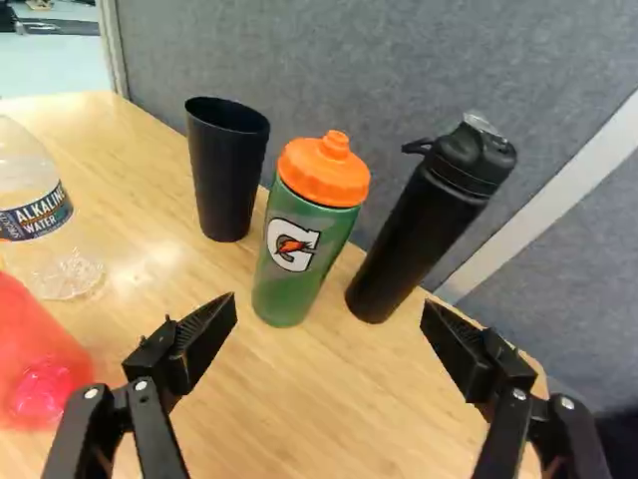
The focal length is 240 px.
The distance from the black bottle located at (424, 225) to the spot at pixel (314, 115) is 27.6 cm.
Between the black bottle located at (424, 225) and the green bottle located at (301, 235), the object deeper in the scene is the black bottle.
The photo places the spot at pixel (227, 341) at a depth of 26.0 cm.
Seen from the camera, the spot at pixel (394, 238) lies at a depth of 24.6 cm.
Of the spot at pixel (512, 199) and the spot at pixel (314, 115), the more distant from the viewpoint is the spot at pixel (314, 115).
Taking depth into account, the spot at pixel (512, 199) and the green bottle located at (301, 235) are 30.3 cm apart.
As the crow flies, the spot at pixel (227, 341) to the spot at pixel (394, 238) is 21.0 cm.
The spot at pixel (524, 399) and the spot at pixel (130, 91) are 85.4 cm apart.
